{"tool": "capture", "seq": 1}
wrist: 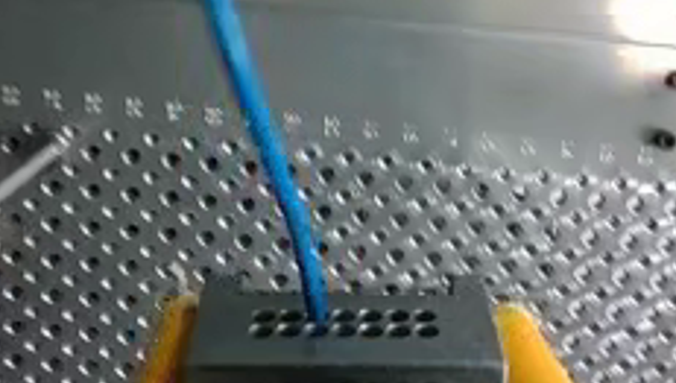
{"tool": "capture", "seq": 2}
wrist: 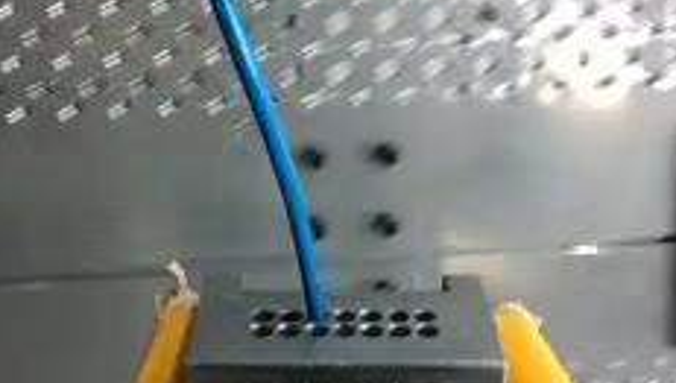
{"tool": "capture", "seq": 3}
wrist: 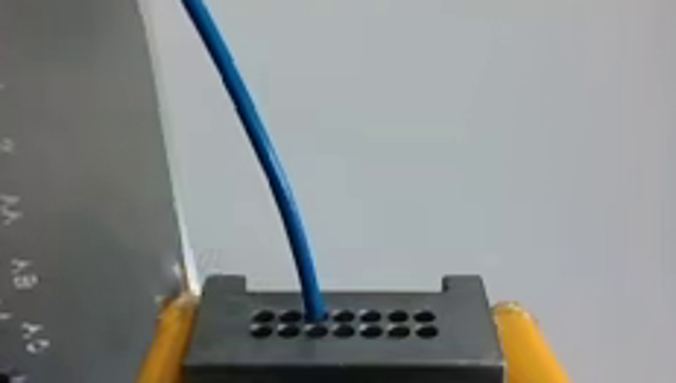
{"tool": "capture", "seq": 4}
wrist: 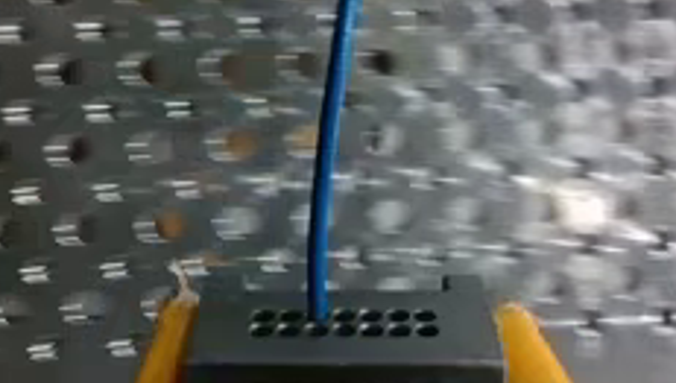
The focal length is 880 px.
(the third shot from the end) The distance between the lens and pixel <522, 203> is 37.8cm.
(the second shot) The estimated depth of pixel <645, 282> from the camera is 38.9cm.
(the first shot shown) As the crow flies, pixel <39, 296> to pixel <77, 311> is 2.1cm.
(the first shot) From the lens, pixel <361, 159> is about 45.0cm away.
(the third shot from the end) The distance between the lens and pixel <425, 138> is 36.9cm.
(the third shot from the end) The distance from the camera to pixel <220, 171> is 36.6cm.
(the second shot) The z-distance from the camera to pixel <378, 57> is 36.1cm.
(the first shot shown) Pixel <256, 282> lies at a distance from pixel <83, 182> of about 10.3cm.
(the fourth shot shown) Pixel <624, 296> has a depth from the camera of 23.2cm.
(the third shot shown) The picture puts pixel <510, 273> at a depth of 33.8cm.
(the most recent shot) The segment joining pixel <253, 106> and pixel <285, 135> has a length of 1.1cm.
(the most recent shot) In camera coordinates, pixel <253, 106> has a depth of 22.3cm.
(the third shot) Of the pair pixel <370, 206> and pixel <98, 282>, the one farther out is pixel <370, 206>.
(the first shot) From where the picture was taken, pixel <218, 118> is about 44.3cm away.
